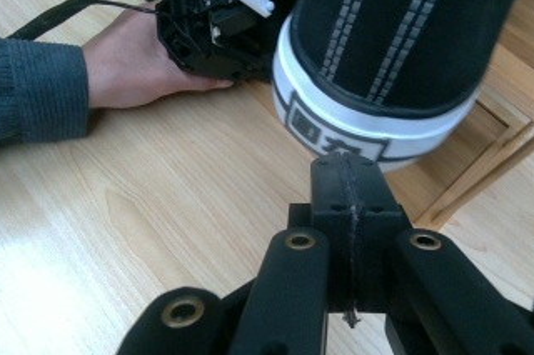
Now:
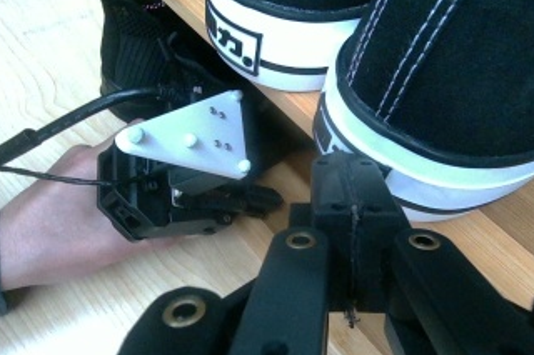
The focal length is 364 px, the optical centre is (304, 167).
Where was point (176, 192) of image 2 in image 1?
[215, 33]
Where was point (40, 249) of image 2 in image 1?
[115, 72]
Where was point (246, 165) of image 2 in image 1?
[270, 6]
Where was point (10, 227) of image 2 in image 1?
[92, 55]
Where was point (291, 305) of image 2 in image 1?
on the gripper
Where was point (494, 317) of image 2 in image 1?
on the gripper
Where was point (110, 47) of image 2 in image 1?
out of view
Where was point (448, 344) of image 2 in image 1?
on the gripper
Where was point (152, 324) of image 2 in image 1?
on the gripper
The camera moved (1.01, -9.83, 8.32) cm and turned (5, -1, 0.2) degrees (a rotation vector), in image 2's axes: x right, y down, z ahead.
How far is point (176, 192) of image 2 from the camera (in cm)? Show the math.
Match in image 1: (215, 33)
Lens distortion: small
Corrected for the turn = (215, 33) rotated by (-5, 1, -0.2) degrees = (224, 69)
Parallax in y = 69 − 192 = -123 px
Pixels from centre = 69 − 167 = -98 px
Depth = (focal length × move down − pixels from centre × move ahead) / parallax = (364 × (-9.83) − (-98) × 8.32) / (-123) = (-3578.12 − (-815.36)) / (-123) = -2762.76 / (-123) = 22.5 cm
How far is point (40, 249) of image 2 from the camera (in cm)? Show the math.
Match in image 1: (115, 72)
Lens distortion: small
Corrected for the turn = (115, 72) rotated by (-5, 1, -0.2) degrees = (126, 107)
Parallax in y = 107 − 249 = -142 px
Pixels from centre = 107 − 167 = -60 px
Depth = (focal length × move down − pixels from centre × move ahead) / parallax = (364 × (-9.83) − (-60) × 8.32) / (-142) = (-3578.12 − (-499.2)) / (-142) = -3078.92 / (-142) = 21.7 cm
